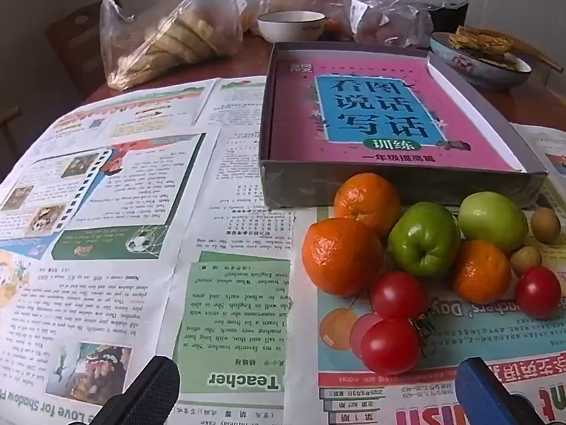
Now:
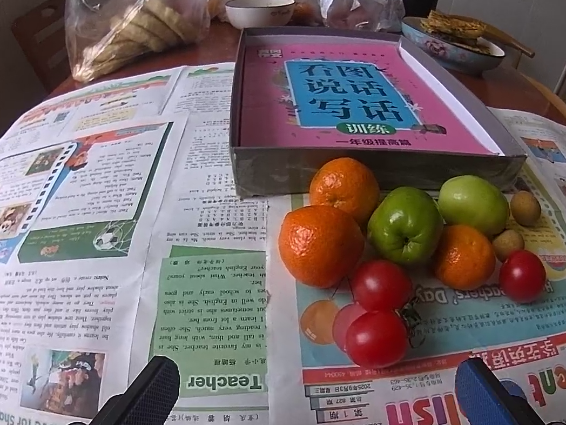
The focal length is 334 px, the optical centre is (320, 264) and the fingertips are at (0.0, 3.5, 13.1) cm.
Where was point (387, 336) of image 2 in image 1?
[400, 343]
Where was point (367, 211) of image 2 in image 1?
[388, 225]
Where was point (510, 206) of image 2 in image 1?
[529, 222]
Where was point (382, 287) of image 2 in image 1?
[398, 297]
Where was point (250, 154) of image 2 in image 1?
[278, 167]
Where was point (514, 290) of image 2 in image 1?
[529, 305]
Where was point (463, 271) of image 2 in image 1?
[479, 285]
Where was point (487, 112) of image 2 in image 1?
[511, 130]
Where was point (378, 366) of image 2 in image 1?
[391, 372]
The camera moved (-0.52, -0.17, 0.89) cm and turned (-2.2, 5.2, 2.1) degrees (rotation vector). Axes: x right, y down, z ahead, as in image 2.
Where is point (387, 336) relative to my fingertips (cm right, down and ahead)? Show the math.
Same point in image 1: (400, 343)
Lens distortion: too large to triangulate
Depth: about 14.0 cm
Right of the camera = (x - centre x) * depth / focal length = (387 - 320) * 14.0 / 334 = 2.8 cm
Down from the camera = (y - centre y) * depth / focal length = (336 - 264) * 14.0 / 334 = 3.0 cm
From the fingertips = (right, down, depth) - fingertips = (2.8, 3.0, 14.0) - (0.0, 3.5, 13.1) = (2.8, -0.5, 0.9) cm
Between the fingers? maybe
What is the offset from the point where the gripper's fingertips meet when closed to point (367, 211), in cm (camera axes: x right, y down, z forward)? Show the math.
Same point in image 1: (388, 225)
Lens distortion: small
Corrected for the turn = (388, 225) rotated by (2.2, -5.2, -2.1) degrees = (356, 211)
Disparity in x = 356 - 367 = -11 px
Pixels from centre = 356 - 320 = 36 px
Depth = (focal length * move right - pixels from centre * move ahead) / disparity = (334 * (-0.52) - 36 * 0.89) / (-11) = (-173.68 - 32.04) / (-11) = -205.72 / (-11) = 18.7 cm
Right of the camera = (x - centre x) * depth / focal length = (367 - 320) * 18.7 / 334 = 2.6 cm
Down from the camera = (y - centre y) * depth / focal length = (211 - 264) * 18.7 / 334 = -3.0 cm
From the fingertips = (right, down, depth) - fingertips = (2.6, -3.0, 18.7) - (0.0, 3.5, 13.1) = (2.6, -6.5, 5.6) cm
Between the fingers? no
